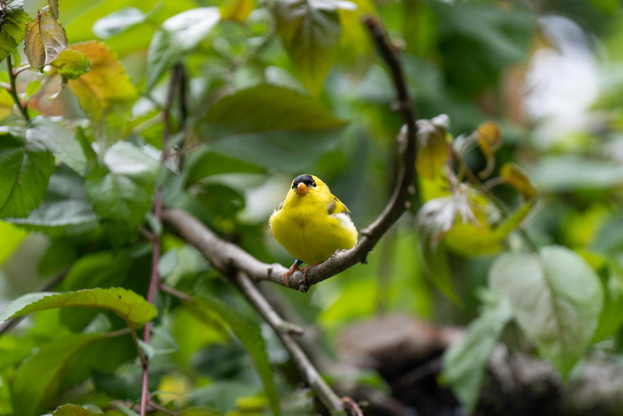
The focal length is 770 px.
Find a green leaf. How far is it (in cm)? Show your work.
Pixel: (267, 112)
Opposite edges: (206, 113), (343, 122)
Apparent size = sqrt((343 - 206)**2 + (122 - 113)**2) = 137 px
Actual size ~ 10.7 cm
Depth = focal length * actual size / apparent size = 770 * 10.7 / 137 = 60.1 cm
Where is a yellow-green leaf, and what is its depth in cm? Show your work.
Pixel: (103, 91)
Opposite edges: (92, 41), (114, 141)
Apparent size = sqrt((114 - 92)**2 + (141 - 41)**2) = 102 px
Actual size ~ 6.4 cm
Depth = focal length * actual size / apparent size = 770 * 6.4 / 102 = 48.3 cm
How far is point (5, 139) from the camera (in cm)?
45.8
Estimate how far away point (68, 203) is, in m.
0.551
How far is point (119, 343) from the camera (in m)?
0.562
